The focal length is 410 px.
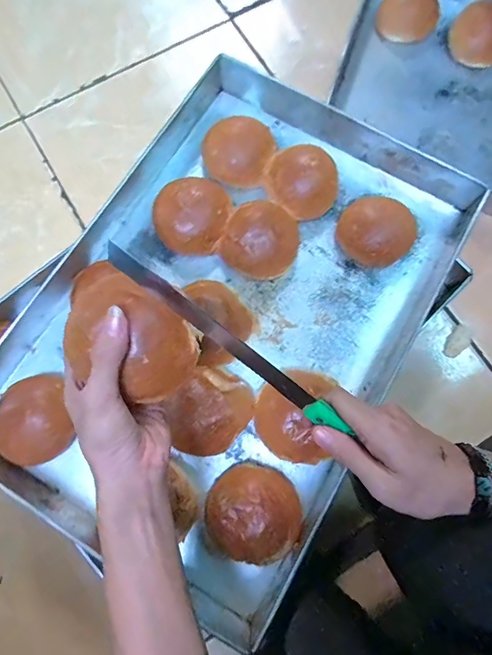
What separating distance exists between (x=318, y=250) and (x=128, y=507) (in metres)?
0.400

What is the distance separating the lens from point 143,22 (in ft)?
2.352

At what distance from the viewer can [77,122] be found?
2.170 feet

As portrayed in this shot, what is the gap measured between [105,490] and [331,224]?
0.442 metres

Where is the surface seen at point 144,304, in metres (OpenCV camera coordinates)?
(-0.076, -0.017, 0.305)

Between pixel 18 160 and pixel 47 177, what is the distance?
5.5 cm

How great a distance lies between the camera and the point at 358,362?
0.518m

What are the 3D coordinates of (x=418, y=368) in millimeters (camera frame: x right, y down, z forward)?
(251, 60, 593)

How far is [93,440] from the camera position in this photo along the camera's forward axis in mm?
285

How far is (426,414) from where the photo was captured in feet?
1.925

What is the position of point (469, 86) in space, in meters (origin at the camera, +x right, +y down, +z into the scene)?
(0.381, -0.411, 0.694)

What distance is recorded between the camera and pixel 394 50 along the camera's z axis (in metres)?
0.697

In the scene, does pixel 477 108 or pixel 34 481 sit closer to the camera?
pixel 34 481

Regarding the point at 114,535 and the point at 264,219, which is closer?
the point at 114,535

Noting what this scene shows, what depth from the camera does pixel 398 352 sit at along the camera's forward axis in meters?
0.516

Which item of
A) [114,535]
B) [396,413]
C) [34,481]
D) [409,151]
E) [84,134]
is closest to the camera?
[114,535]

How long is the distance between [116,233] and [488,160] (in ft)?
1.941

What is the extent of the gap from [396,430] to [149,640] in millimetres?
225

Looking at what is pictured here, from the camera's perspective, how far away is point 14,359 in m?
0.506

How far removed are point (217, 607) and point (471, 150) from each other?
2.467ft

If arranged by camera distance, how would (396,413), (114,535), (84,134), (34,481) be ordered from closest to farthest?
1. (114,535)
2. (396,413)
3. (34,481)
4. (84,134)

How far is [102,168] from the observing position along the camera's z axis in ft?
2.113
